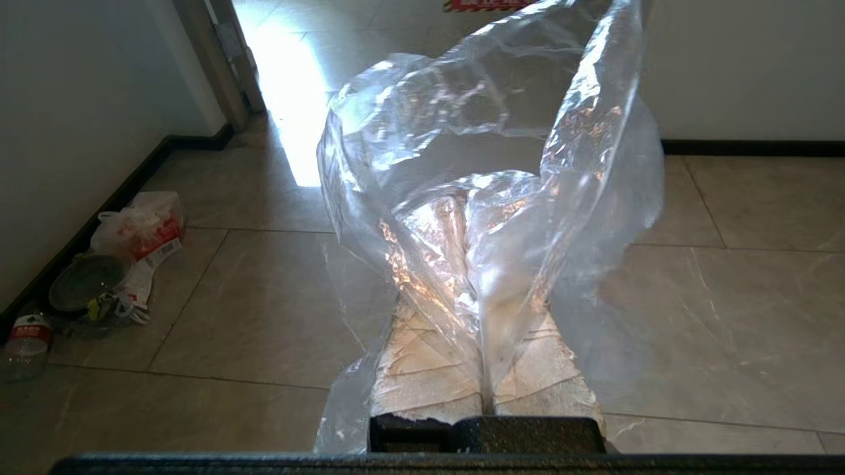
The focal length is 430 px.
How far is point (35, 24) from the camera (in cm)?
97.3
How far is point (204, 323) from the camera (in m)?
0.933
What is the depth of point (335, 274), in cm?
100.5
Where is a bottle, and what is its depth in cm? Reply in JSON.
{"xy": [30, 337], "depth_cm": 88.0}
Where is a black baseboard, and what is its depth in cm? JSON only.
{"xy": [177, 142], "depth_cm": 140.8}
